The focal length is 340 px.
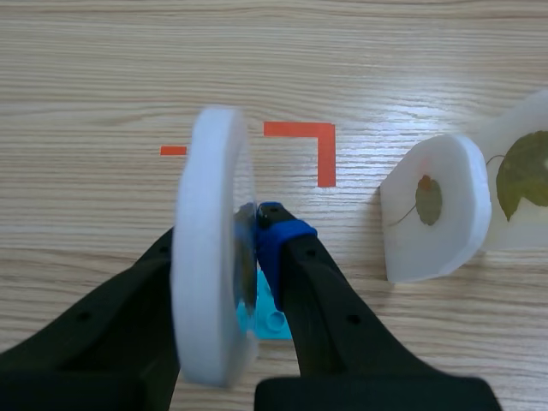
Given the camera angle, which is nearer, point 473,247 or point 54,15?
point 473,247

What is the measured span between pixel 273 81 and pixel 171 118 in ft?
0.230

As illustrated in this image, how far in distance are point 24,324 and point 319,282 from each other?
0.187 metres

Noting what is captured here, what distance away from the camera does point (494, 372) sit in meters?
0.180

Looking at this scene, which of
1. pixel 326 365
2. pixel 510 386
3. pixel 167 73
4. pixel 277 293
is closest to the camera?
pixel 326 365

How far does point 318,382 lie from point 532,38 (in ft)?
0.962

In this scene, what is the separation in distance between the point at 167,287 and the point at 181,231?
0.092 ft

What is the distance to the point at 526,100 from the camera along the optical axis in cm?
22.3

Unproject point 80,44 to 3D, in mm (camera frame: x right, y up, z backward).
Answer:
(-134, 107, -223)

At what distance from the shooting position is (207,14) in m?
0.231

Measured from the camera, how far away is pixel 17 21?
226mm

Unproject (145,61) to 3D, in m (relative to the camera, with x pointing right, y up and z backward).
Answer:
(-0.089, 0.095, -0.221)

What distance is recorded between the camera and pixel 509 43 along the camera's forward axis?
0.233 metres

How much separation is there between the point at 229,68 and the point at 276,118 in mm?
48

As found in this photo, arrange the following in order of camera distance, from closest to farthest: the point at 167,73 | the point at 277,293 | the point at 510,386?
1. the point at 277,293
2. the point at 510,386
3. the point at 167,73

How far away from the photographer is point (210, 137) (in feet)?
0.251

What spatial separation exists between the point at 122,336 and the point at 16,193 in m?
0.184

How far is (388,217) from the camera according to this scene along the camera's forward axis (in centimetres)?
18.8

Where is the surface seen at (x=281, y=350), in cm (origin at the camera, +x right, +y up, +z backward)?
(0.1, -8.0, -18.1)

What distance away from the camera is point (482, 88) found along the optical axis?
0.732 feet

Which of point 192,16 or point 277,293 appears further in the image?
point 192,16

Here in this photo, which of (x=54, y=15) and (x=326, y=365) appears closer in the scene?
(x=326, y=365)

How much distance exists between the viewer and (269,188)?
20.2 centimetres
